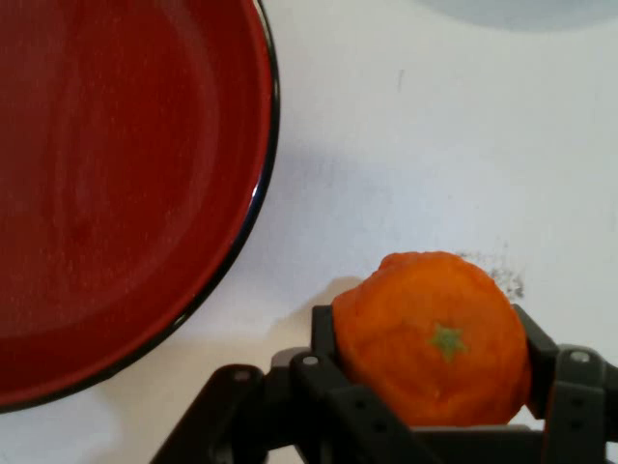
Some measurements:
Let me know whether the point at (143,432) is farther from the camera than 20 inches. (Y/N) N
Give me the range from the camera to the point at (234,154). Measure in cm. 25.6 centimeters
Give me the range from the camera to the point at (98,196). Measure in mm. 264 millimeters
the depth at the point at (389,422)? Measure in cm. 10.3 centimeters
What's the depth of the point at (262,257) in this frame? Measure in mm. 265 millimeters
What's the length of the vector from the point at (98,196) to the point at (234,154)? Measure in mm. 65 millimeters
